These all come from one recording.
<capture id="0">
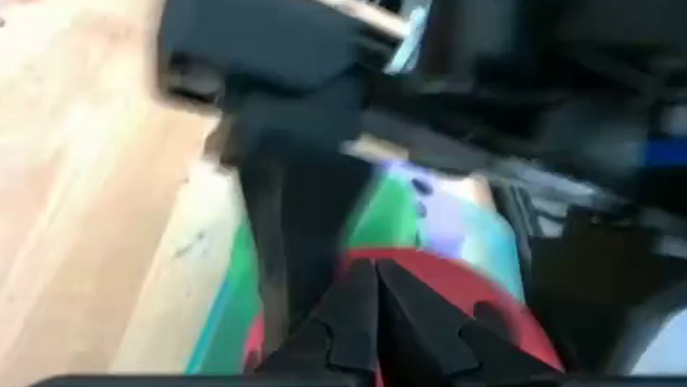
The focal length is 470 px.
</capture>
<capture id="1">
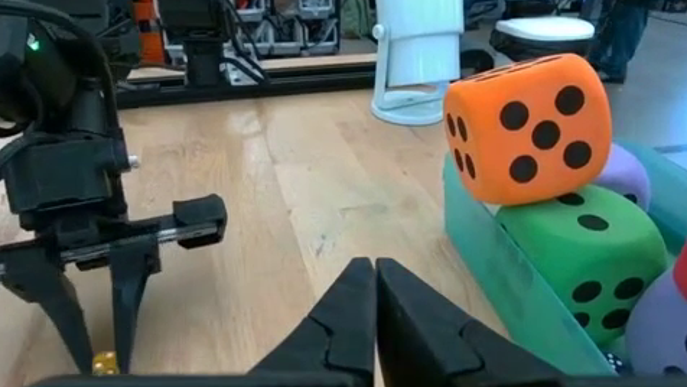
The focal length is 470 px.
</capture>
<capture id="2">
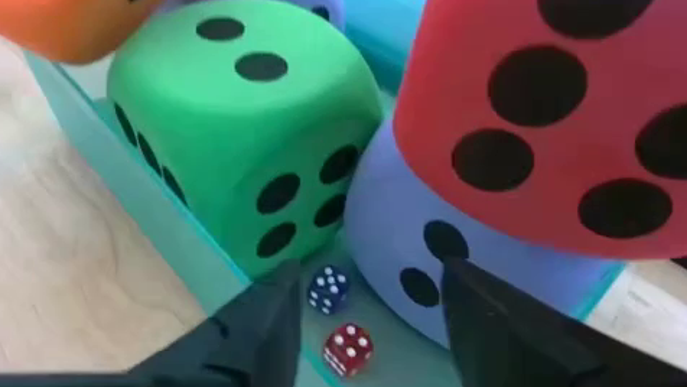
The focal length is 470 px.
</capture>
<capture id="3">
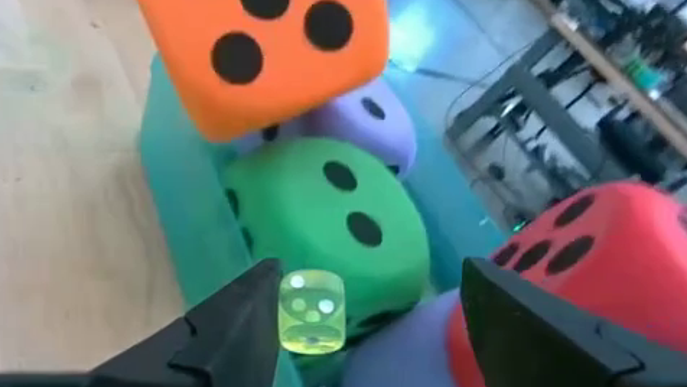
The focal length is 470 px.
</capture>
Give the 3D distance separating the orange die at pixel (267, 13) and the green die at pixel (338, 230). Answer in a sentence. From the orange die at pixel (267, 13) to the green die at pixel (338, 230) it is 8.0 cm.
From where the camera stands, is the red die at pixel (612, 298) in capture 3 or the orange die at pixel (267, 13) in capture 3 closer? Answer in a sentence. Out of the red die at pixel (612, 298) in capture 3 and the orange die at pixel (267, 13) in capture 3, closest to the camera is the red die.
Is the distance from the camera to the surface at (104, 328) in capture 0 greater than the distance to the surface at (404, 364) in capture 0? Yep.
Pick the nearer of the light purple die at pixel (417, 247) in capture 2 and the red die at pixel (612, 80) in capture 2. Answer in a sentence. Between the light purple die at pixel (417, 247) in capture 2 and the red die at pixel (612, 80) in capture 2, the one that comes first in depth is the red die.
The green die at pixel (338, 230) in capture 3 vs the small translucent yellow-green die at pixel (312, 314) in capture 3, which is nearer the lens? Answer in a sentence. Measured from the camera, the closer of the green die at pixel (338, 230) in capture 3 and the small translucent yellow-green die at pixel (312, 314) in capture 3 is the small translucent yellow-green die.
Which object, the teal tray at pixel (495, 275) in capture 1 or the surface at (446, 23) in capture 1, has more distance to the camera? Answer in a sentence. Measured from the camera, the farther of the teal tray at pixel (495, 275) in capture 1 and the surface at (446, 23) in capture 1 is the surface at (446, 23) in capture 1.
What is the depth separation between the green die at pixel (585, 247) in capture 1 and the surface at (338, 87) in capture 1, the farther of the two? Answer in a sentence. Compared with the green die at pixel (585, 247) in capture 1, the surface at (338, 87) in capture 1 is farther from the lens by 42.8 cm.
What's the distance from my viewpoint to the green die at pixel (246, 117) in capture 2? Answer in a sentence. The distance from the camera to the green die at pixel (246, 117) in capture 2 is 13.4 cm.
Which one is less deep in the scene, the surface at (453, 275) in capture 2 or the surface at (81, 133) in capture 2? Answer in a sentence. In the depth comparison of the surface at (453, 275) in capture 2 and the surface at (81, 133) in capture 2, the closer one is the surface at (453, 275) in capture 2.
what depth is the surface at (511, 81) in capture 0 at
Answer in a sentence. The surface at (511, 81) in capture 0 has a depth from the camera of 11.4 cm.
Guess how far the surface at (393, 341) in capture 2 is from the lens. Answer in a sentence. The camera's distance to the surface at (393, 341) in capture 2 comes out to 18.2 cm.
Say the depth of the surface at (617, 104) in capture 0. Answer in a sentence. The distance between the lens and the surface at (617, 104) in capture 0 is 12.3 cm.
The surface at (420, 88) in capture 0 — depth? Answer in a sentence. Relative to the camera, the surface at (420, 88) in capture 0 sits at a depth of 11.8 cm.
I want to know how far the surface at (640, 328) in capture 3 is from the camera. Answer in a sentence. The z-distance from the camera to the surface at (640, 328) in capture 3 is 12.0 cm.
